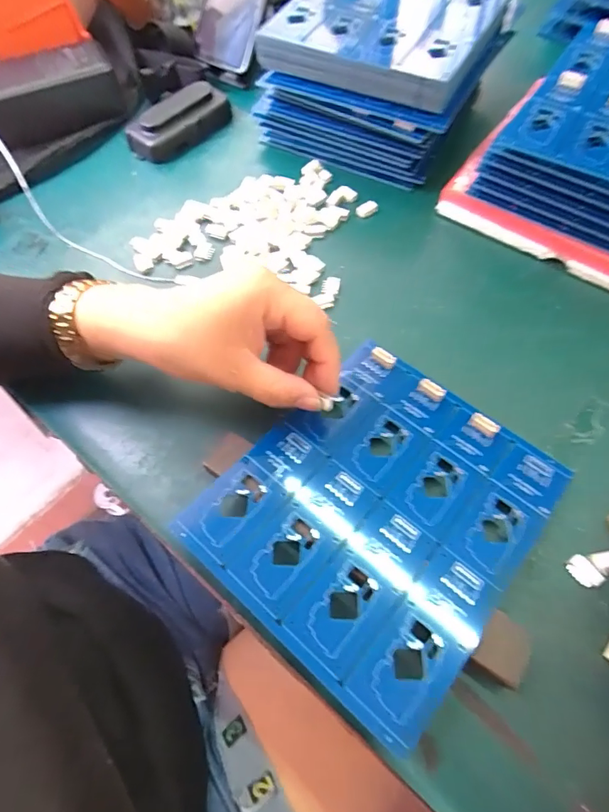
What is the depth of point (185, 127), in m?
0.43
